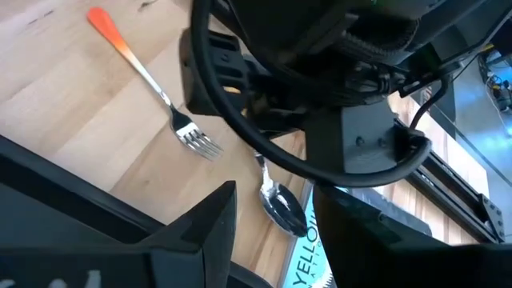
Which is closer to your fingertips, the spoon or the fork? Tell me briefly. the spoon
